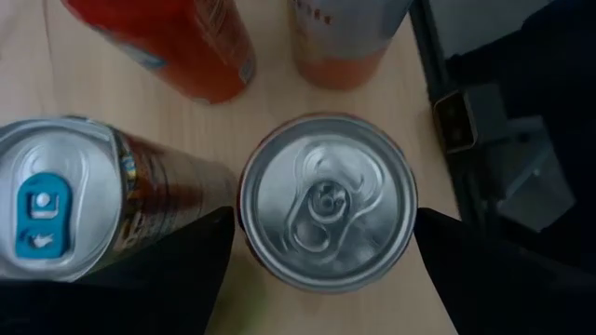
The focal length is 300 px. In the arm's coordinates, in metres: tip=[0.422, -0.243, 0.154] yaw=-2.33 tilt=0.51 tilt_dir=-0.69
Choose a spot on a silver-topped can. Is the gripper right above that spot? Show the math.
Silver-topped can: at (328, 201)
Spot straight below the gripper: (328, 222)
Error right in the picture ≈ -0.001 m
Error up in the picture ≈ 0.006 m
Picture right, in the arm's axes = (cos(yaw), sin(yaw)) = (cos(-2.33), sin(-2.33)) = (-0.688, -0.725)
Picture up, in the arm's axes = (-sin(yaw), cos(yaw)) = (0.725, -0.688)
Move = error right × picture right + error up × picture up = -0.001 × (-0.688, -0.725) + 0.006 × (0.725, -0.688) = (0.005, -0.003) m
Target = tip + move = (0.422, -0.243) + (0.005, -0.003) = (0.427, -0.246) m
Distance to move = √(0.005² + (-0.003)²) = 0.006 m
Lined up (within 0.02 m)? 0.006 < 0.02, so yes
